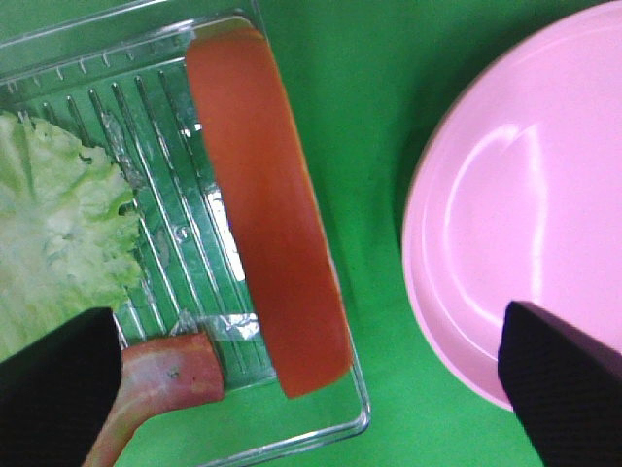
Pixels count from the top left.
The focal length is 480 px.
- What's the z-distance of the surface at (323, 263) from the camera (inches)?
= 4.1
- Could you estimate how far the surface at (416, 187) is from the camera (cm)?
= 21.0
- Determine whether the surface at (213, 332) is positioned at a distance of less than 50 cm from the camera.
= yes
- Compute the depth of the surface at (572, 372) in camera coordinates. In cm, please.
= 9.3
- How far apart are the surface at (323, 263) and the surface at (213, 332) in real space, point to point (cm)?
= 16.8
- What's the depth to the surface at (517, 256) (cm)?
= 25.1
